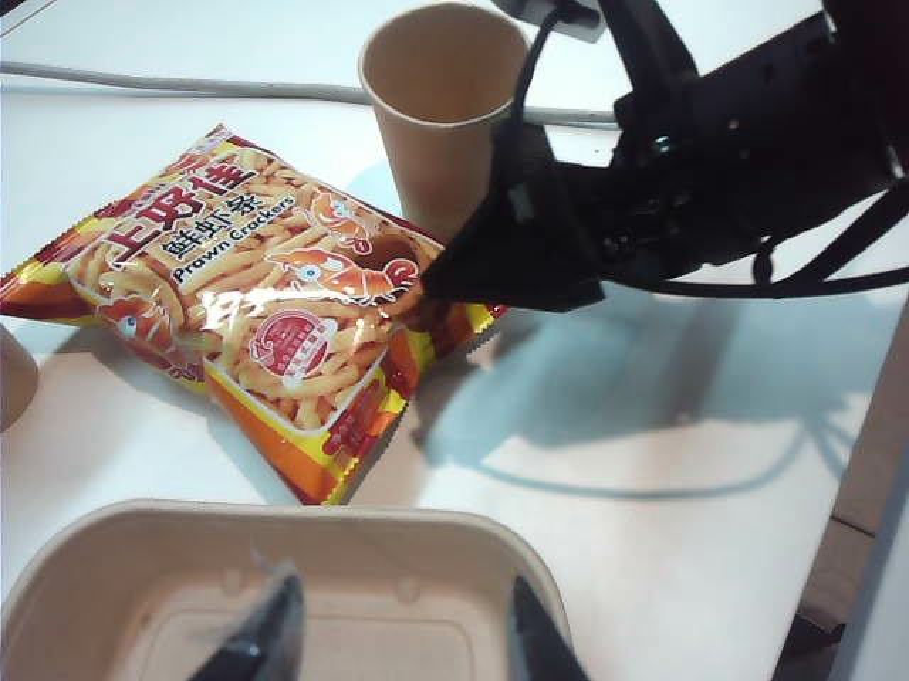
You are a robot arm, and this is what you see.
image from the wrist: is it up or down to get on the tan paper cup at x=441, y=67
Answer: Up
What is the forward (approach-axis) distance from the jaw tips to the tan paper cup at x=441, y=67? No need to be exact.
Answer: 261 mm
